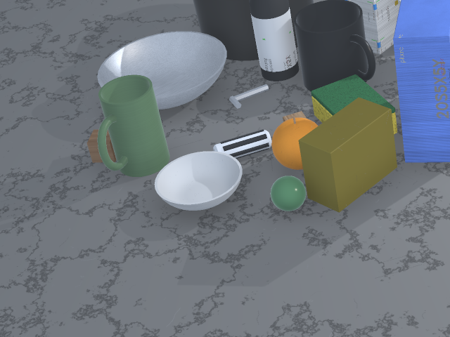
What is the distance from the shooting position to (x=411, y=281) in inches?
44.35

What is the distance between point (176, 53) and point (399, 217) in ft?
1.579

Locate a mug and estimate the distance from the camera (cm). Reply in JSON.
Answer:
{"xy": [132, 127], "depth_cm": 132.0}

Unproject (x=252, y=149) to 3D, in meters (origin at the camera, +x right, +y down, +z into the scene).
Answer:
(0.033, -0.023, 1.346)

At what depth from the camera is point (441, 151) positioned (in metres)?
1.270

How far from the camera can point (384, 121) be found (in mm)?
1239

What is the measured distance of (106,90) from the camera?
1.345 meters

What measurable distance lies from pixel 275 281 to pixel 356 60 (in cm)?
37.9

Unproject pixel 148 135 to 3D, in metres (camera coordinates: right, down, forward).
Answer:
(-0.091, -0.039, 1.334)

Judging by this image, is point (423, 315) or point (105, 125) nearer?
point (423, 315)

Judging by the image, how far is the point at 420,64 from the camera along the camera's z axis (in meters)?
1.208

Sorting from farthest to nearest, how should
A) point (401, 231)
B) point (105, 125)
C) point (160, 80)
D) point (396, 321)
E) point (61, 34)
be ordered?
1. point (61, 34)
2. point (160, 80)
3. point (105, 125)
4. point (401, 231)
5. point (396, 321)

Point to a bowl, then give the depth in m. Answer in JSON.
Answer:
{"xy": [169, 64], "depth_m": 1.556}

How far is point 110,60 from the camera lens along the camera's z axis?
5.023ft

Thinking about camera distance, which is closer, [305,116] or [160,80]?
[305,116]

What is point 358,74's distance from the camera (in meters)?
1.418

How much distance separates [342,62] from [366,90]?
6.5 centimetres

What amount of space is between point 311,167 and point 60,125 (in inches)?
16.31

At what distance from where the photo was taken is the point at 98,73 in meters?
1.500
